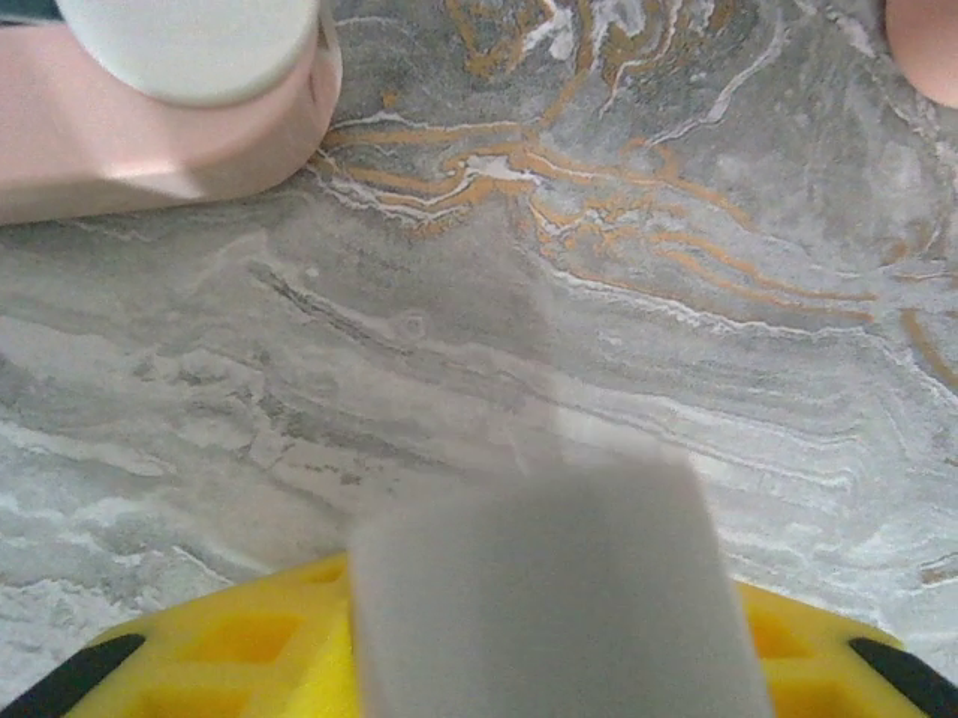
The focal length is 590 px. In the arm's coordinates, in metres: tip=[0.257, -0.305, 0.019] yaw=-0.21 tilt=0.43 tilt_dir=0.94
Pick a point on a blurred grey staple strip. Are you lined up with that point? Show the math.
Blurred grey staple strip: pixel (539, 584)
Going straight down, the gripper lands at: (494, 580)
Offset right in the image ≈ 0.000 m
Offset up in the image ≈ 0.011 m
Image right, in the arm's axes = (cos(yaw), sin(yaw)) = (cos(-0.21), sin(-0.21)) = (0.978, -0.208)
Image up, in the arm's axes = (-sin(yaw), cos(yaw)) = (0.208, 0.978)
Move = offset right · image right + offset up · image up = 0.000 · (0.978, -0.208) + 0.011 · (0.208, 0.978) = (0.002, 0.011) m
Target = tip + move = (0.257, -0.305) + (0.002, 0.011) = (0.259, -0.294) m
Length of the move = √(0.002² + 0.011²) = 0.011 m
Lined up (within 0.02 m)? 0.011 < 0.02, so yes
